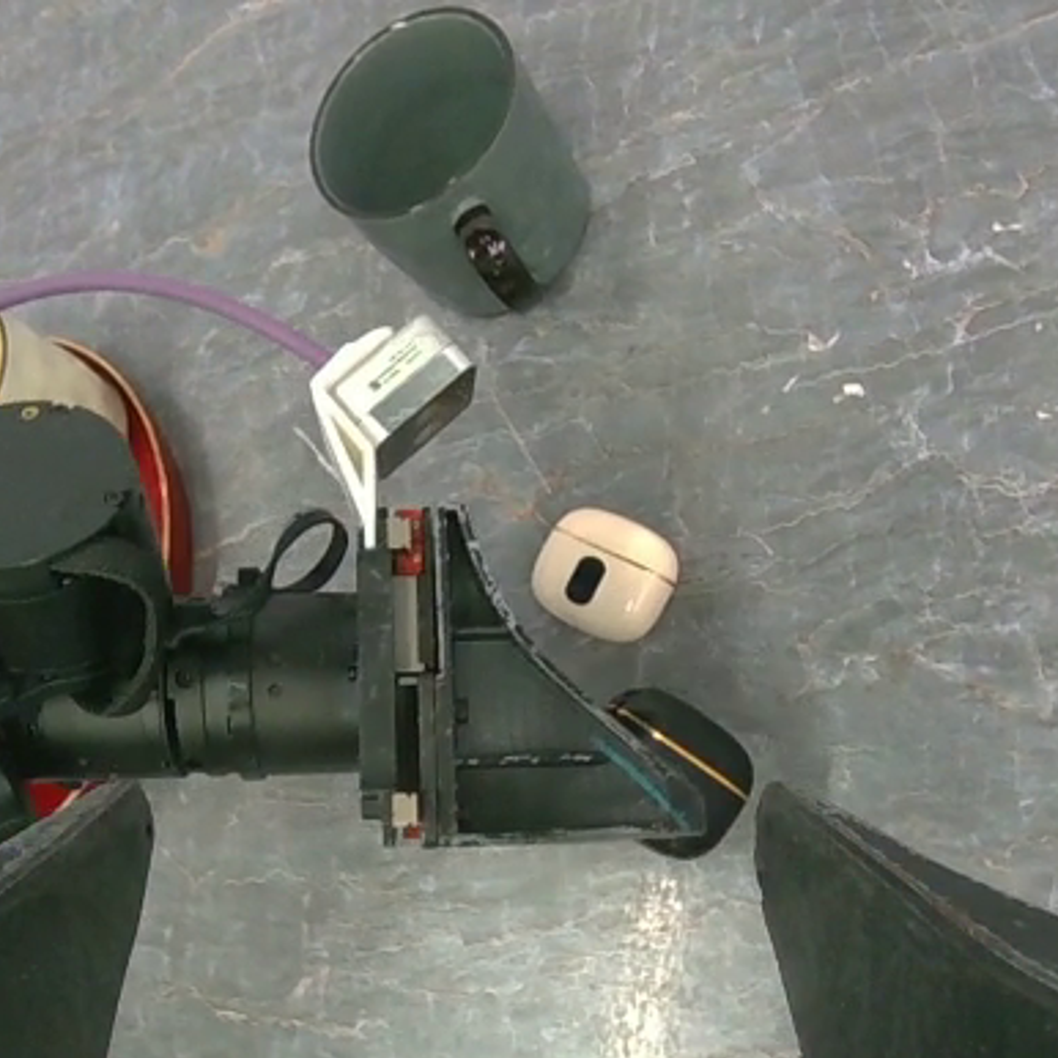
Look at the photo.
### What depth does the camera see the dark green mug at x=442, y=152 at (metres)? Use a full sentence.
The range from the camera to the dark green mug at x=442, y=152 is 0.459 metres.

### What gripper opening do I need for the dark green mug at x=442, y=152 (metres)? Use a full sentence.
The width across the dark green mug at x=442, y=152 works out to 0.081 metres.

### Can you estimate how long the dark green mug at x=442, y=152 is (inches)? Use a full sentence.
Based on the photo, the length of the dark green mug at x=442, y=152 is estimated at 4.6 inches.

